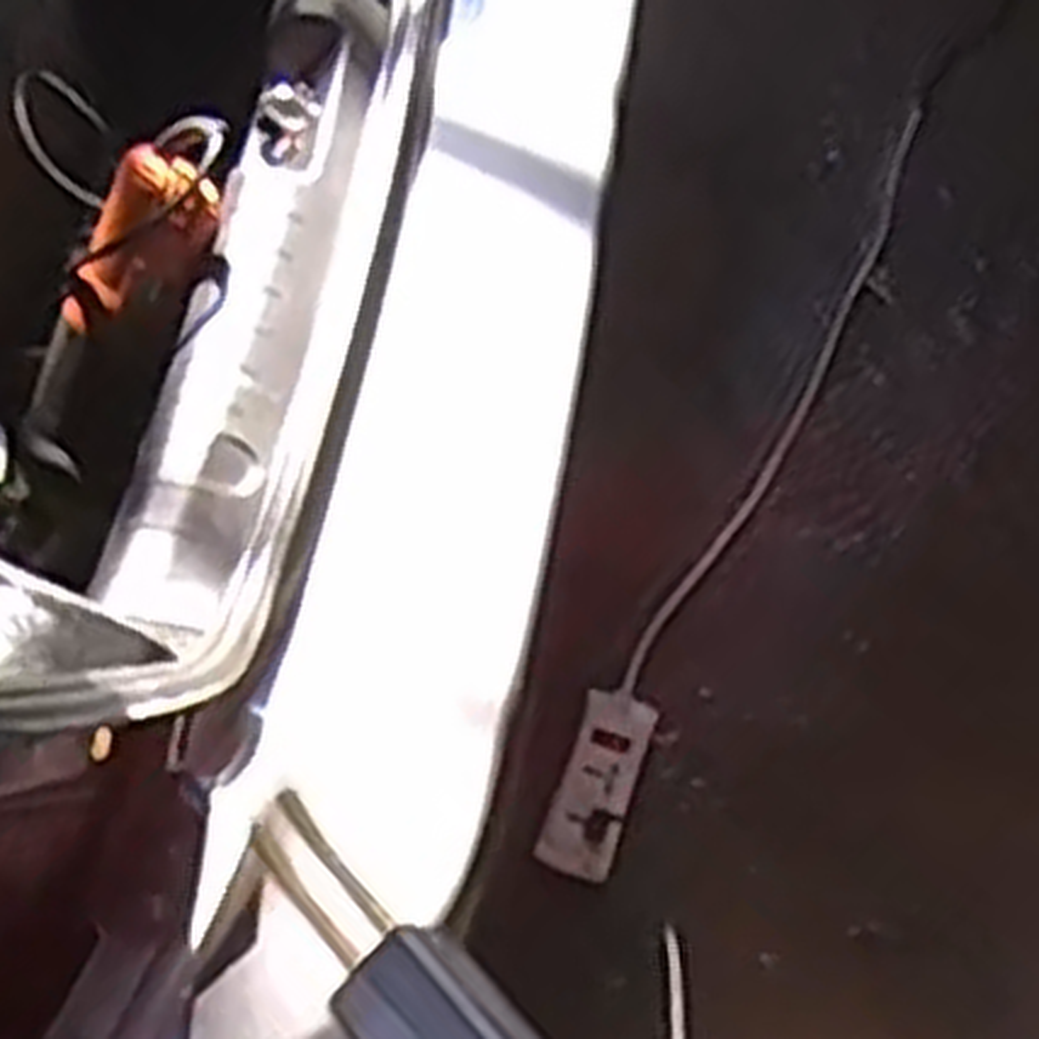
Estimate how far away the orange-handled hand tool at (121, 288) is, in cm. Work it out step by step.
Edge pixels: (195, 147), (48, 468)
Actual size parallel to the image plane ≈ 19.8 cm
Size in pixels = √((195 - 48)² + (468 - 147)²) = 353 px
Focal length ≈ 1710 px
Depth = focal length · actual size / size in pixels = 1710 · 19.8 / 353 = 95.9 cm
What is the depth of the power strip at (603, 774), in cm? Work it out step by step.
Edge pixels: (629, 693), (564, 875)
Actual size parallel to the image plane ≈ 16.8 cm
Size in pixels = √((629 - 564)² + (875 - 693)²) = 193 px
Depth = focal length · actual size / size in pixels = 1710 · 16.8 / 193 = 148.8 cm
